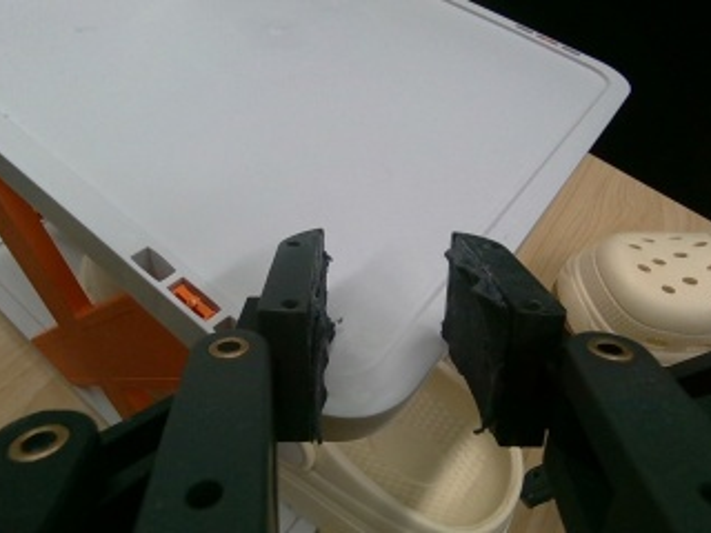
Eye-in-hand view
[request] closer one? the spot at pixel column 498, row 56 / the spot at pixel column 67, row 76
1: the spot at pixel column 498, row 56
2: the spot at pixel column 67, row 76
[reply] 2: the spot at pixel column 67, row 76
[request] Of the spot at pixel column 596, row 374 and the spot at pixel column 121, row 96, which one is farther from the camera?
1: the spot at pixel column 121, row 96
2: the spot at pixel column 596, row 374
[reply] 1: the spot at pixel column 121, row 96
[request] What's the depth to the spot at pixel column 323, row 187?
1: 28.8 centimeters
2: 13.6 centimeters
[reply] 2: 13.6 centimeters
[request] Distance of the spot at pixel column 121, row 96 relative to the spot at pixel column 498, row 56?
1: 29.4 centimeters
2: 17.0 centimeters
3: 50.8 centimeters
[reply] 2: 17.0 centimeters
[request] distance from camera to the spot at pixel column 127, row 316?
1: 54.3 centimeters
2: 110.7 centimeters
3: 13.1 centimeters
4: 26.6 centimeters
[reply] 3: 13.1 centimeters
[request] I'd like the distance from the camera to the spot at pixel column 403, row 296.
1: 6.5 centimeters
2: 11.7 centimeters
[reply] 2: 11.7 centimeters
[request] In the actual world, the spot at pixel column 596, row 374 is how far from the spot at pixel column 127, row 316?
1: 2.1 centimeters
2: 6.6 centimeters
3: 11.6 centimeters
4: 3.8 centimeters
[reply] 3: 11.6 centimeters
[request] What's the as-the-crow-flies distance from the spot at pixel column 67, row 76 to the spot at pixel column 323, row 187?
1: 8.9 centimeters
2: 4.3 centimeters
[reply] 1: 8.9 centimeters
